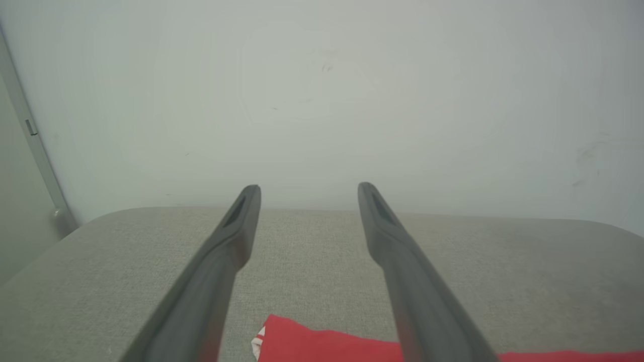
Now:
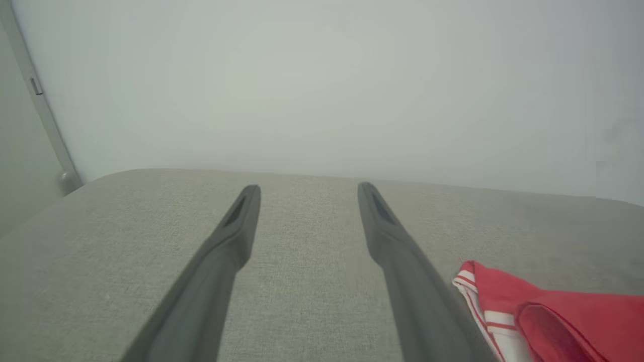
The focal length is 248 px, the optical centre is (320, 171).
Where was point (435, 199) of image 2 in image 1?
[420, 232]
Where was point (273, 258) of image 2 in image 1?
[267, 304]
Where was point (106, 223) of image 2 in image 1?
[104, 272]
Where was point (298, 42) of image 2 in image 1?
[286, 84]
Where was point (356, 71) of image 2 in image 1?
[342, 109]
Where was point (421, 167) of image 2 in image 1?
[408, 195]
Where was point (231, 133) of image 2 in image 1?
[224, 168]
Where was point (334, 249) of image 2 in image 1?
[325, 291]
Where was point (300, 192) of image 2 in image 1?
[291, 231]
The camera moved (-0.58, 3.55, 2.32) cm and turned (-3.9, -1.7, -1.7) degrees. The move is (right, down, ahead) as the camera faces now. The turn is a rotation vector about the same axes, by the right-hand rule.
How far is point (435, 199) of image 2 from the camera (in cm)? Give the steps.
In image 1: (420, 232)
Lens distortion: small
With the camera's turn undone = (420, 232) rotated by (3.9, 1.7, 1.7) degrees = (425, 218)
Shift in y = 218 - 199 = 19 px
Pixels from centre = 218 - 171 = 47 px
Depth = (focal length * move down - pixels from centre * move ahead) / shift = (248 * 3.55 - 47 * 2.32) / 19 = (880.4 - 109.04) / 19 = 771.36 / 19 = 40.6 cm
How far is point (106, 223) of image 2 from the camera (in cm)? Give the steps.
In image 1: (104, 272)
Lens distortion: too large to triangulate
Estimated depth: about 29.8 cm
